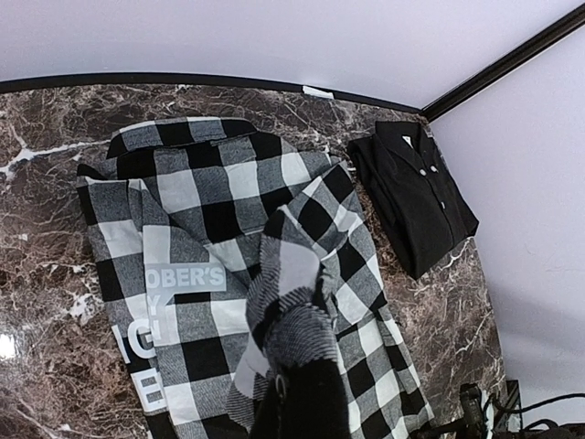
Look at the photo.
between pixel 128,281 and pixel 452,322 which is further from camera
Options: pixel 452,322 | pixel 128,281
pixel 452,322

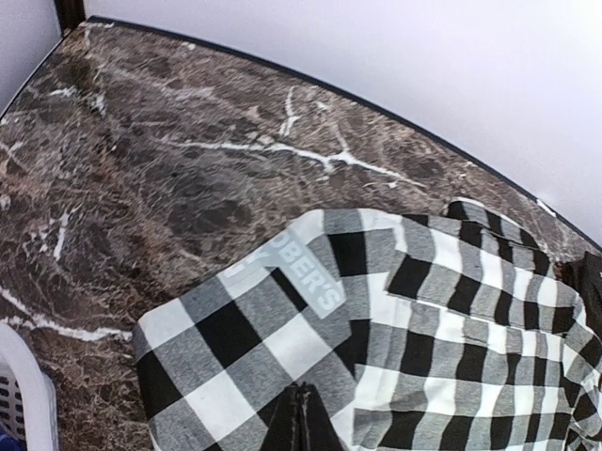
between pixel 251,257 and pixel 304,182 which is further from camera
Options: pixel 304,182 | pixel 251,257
pixel 304,182

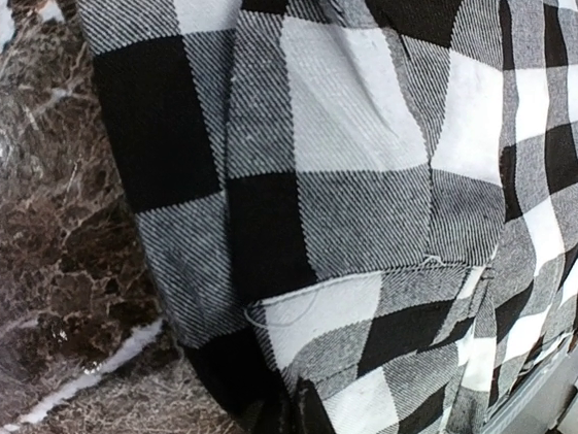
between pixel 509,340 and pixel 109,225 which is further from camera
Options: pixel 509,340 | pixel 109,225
pixel 509,340

